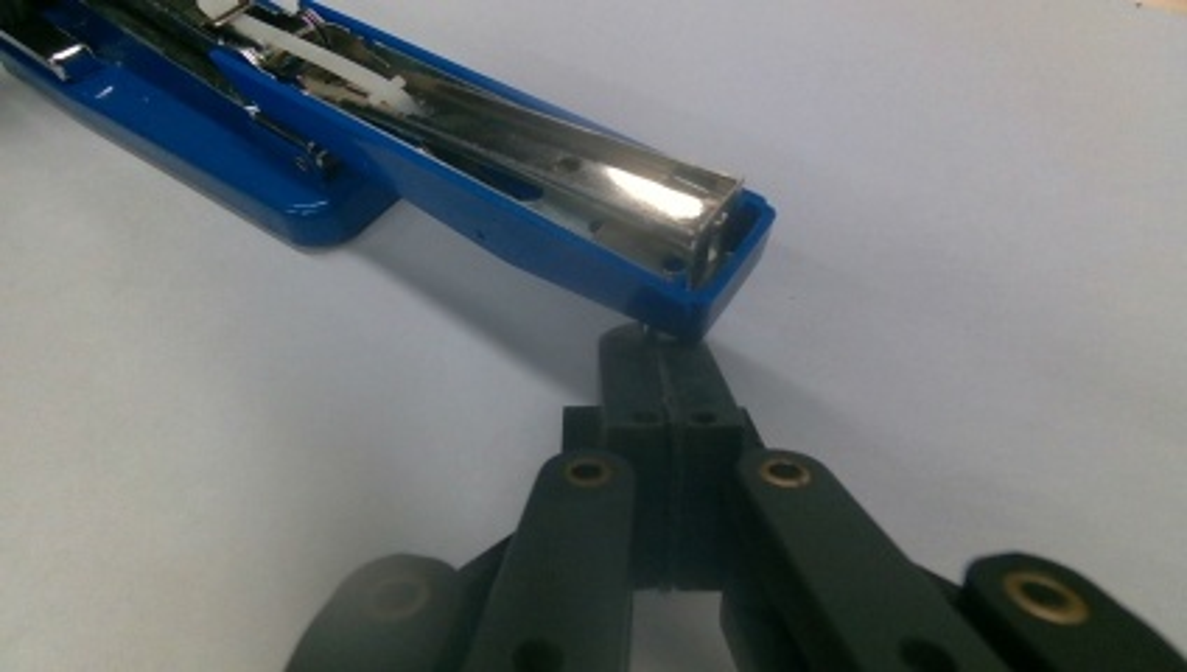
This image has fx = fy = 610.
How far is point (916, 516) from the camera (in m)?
0.105
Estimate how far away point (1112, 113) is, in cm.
16.2
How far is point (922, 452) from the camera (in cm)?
11.1
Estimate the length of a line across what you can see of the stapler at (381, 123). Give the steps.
Actual size ~ 4.5 cm
Edges: (331, 244), (414, 45)
Apparent size = sqrt((414 - 331)**2 + (244 - 45)**2) = 216 px
